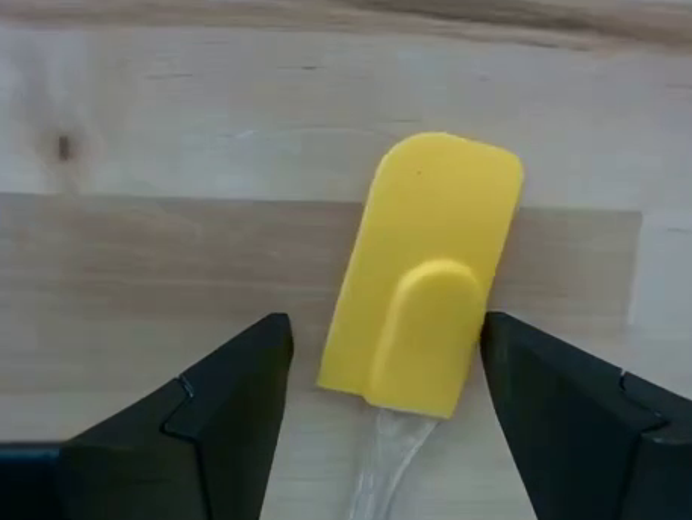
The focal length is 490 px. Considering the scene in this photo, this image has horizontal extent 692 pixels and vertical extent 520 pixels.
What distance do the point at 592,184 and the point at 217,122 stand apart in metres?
0.08

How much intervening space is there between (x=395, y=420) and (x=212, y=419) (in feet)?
0.20

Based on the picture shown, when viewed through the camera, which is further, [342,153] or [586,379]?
[342,153]

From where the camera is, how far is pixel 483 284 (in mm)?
102

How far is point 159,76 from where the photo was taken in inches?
3.67

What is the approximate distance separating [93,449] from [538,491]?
76 mm

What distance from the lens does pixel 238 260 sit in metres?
0.10

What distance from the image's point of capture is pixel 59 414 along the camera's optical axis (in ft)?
0.35

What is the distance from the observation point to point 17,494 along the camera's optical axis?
0.04 meters

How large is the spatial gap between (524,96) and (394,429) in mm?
78

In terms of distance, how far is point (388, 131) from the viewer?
0.324ft

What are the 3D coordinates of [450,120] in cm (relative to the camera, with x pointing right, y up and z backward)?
(2.1, 2.8, -9.9)

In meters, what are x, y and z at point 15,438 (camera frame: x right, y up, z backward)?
(-0.072, -0.039, -0.108)

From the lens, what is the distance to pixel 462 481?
0.12 metres

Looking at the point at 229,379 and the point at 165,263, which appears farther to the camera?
the point at 165,263

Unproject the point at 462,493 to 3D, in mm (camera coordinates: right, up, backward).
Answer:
(28, -56, -120)

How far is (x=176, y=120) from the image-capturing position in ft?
0.31

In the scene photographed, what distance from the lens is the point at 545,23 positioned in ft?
0.32

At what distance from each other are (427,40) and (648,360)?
0.09 m

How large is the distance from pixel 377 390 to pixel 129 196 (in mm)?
64
